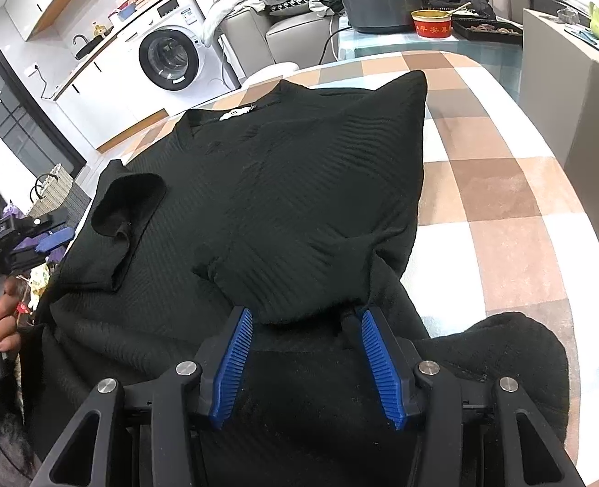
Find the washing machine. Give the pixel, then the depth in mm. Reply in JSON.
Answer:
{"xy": [171, 57], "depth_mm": 1678}

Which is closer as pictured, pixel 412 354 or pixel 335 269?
pixel 412 354

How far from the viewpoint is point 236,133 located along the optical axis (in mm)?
368

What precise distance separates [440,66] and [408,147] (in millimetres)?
241

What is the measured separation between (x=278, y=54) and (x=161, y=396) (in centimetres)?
181.3

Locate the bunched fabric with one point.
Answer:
[518, 356]

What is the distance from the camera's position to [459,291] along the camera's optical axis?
15.9cm

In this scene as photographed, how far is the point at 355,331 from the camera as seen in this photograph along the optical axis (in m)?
0.150

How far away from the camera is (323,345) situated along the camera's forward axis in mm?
162

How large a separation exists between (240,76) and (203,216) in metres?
2.109

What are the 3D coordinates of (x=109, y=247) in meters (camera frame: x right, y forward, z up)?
(-0.249, 0.305, -0.005)

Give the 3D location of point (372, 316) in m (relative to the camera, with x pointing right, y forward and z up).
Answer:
(0.030, 0.109, -0.030)

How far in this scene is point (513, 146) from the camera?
201 mm

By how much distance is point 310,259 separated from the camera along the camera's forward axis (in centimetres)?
18.5

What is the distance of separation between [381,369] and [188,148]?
1.391 ft

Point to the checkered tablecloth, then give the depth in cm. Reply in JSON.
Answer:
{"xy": [499, 205], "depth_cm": 17.9}

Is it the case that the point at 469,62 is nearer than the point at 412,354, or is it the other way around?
the point at 412,354

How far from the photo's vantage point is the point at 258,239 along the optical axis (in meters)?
0.224

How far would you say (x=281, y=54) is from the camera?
1421mm

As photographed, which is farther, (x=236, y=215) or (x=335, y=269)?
(x=236, y=215)
